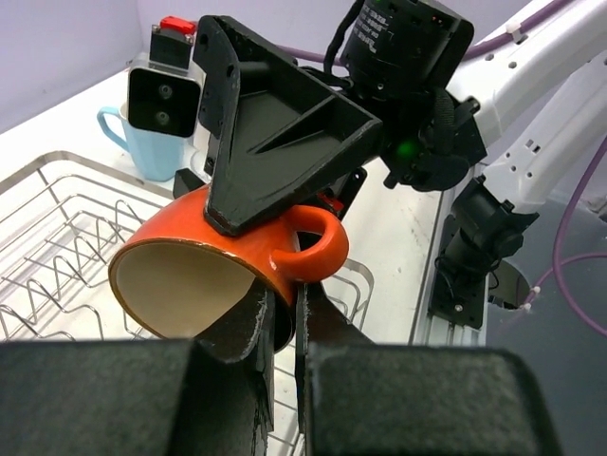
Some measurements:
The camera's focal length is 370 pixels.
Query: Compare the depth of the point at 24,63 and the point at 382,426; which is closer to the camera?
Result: The point at 382,426 is the nearer one.
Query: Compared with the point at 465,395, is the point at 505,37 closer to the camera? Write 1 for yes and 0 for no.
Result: 0
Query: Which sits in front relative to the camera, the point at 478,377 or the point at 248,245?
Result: The point at 478,377 is nearer.
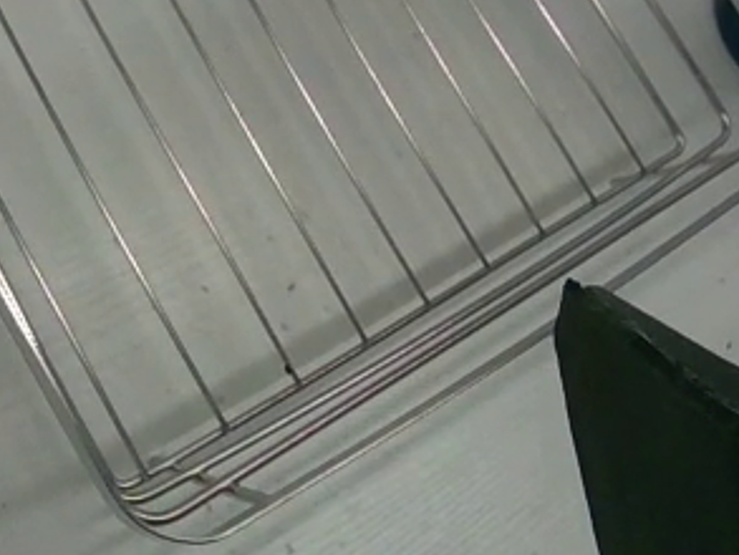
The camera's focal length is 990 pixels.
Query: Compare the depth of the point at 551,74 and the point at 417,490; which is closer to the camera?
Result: The point at 417,490 is the nearer one.
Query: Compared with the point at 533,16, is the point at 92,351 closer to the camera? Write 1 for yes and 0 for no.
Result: 1
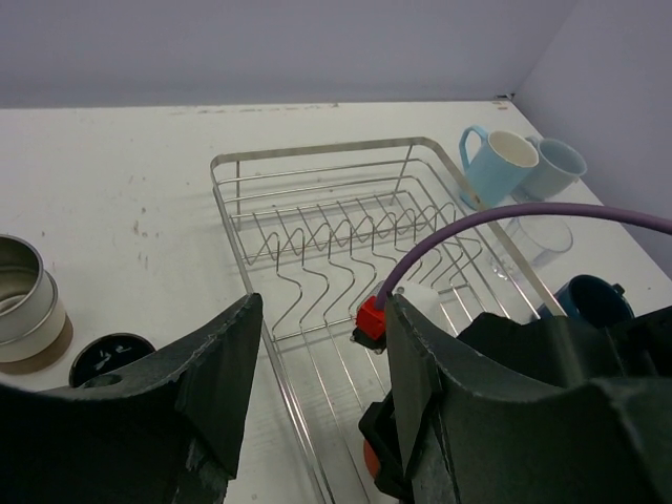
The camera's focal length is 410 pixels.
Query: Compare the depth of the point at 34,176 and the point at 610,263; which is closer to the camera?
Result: The point at 34,176 is the nearer one.
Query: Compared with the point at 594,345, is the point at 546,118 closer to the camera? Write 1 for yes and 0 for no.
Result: 0
